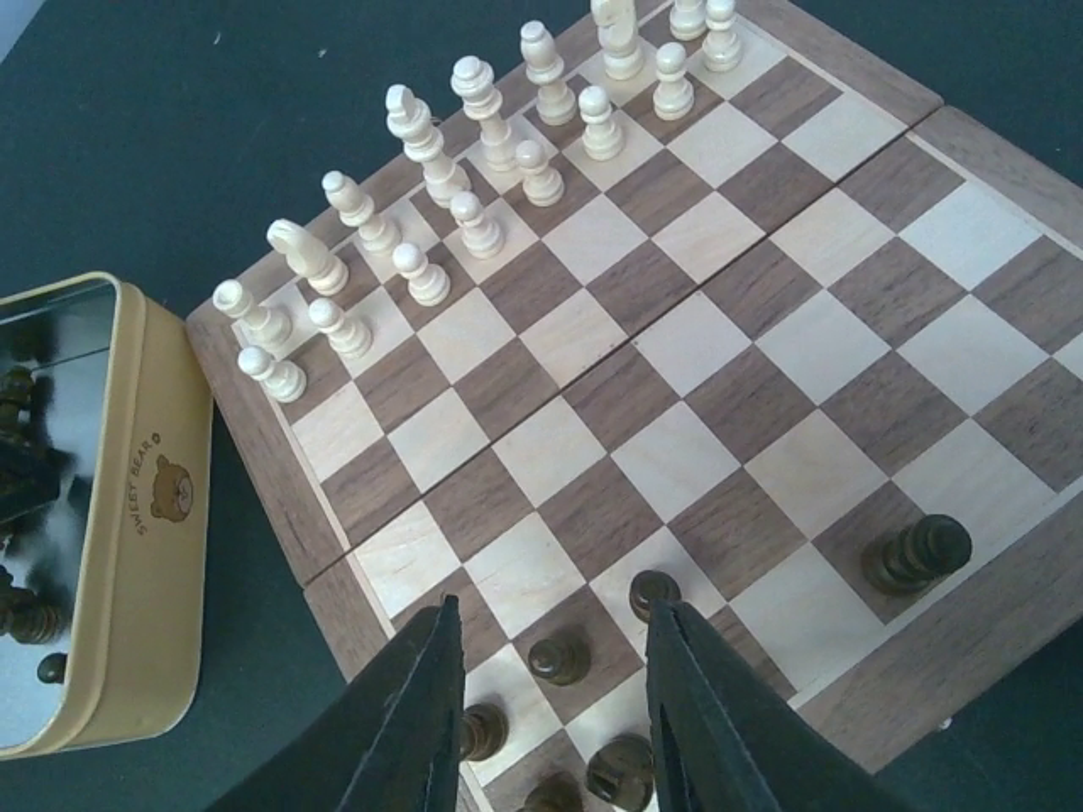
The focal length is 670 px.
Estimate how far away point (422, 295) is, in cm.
25.6
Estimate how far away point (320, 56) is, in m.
0.374
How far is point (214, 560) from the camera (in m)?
0.276
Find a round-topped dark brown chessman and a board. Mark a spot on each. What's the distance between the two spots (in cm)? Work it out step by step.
Round-topped dark brown chessman: pixel (901, 565), depth ≈ 16.6 cm
Board: pixel (809, 347), depth ≈ 21.6 cm
Gap in the image plane ≈ 6.0 cm
Depth gap = 21.6 − 16.6 = 5.0 cm
Total distance = √(gap in the image plane² + depth gap²) = √(6.0² + 5.0²) = 7.8 cm
